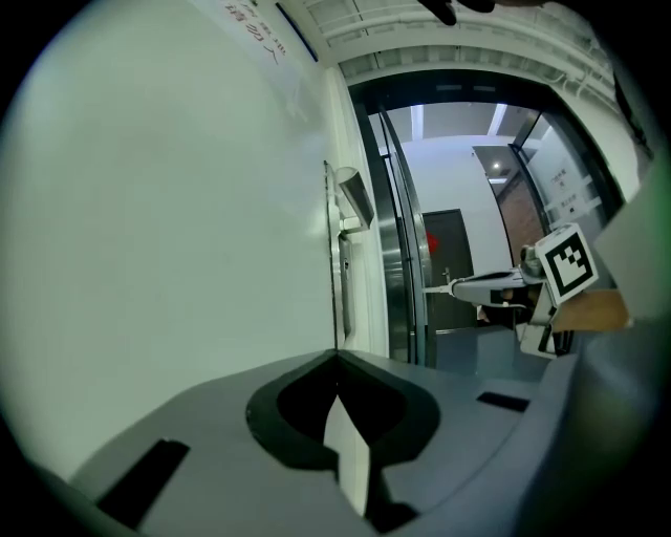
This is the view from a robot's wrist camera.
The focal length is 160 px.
The camera is separated from pixel (350, 325) by 26.2 cm.
Depth comparison of pixel (376, 207) and pixel (312, 304): the farther is pixel (376, 207).
The z-distance from the camera to pixel (432, 168) is 291.9 cm.
The front-to-back separation from pixel (230, 200) back to pixel (462, 154) is 256.8 cm.
The distance between the lens and pixel (365, 329) is 29.2 cm.
